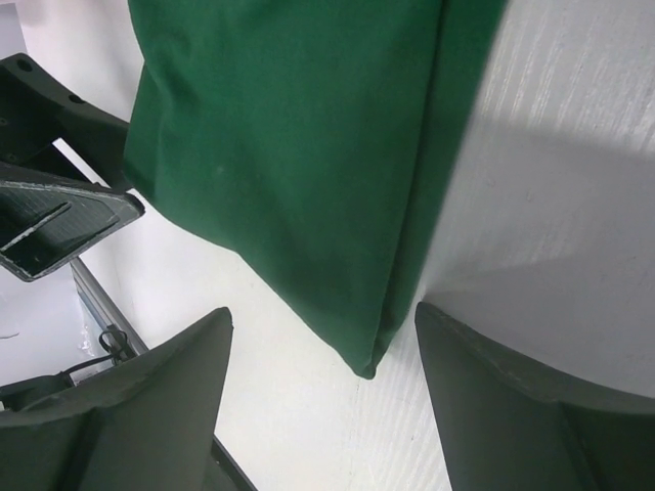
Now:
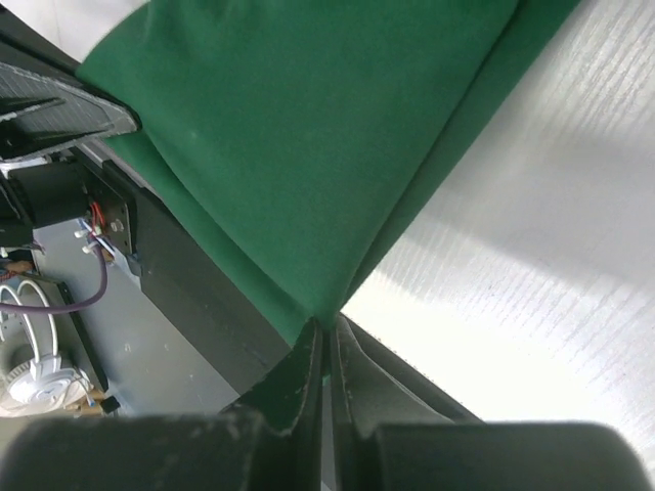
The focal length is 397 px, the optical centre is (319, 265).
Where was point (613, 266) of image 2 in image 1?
out of view
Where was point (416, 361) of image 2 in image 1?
out of view
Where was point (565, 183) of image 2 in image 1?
out of view
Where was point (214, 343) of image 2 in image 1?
out of view
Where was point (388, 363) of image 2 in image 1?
out of view
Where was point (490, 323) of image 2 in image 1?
out of view
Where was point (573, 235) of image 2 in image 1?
out of view
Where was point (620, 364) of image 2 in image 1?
out of view
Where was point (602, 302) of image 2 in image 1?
out of view
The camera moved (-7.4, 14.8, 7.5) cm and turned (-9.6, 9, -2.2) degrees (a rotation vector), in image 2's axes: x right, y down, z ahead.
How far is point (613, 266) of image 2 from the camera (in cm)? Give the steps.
In image 1: out of view, so can't triangulate
Depth ≈ 15.7 cm
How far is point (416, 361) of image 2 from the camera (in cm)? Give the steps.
In image 1: out of view, so can't triangulate
Depth ≈ 24.0 cm
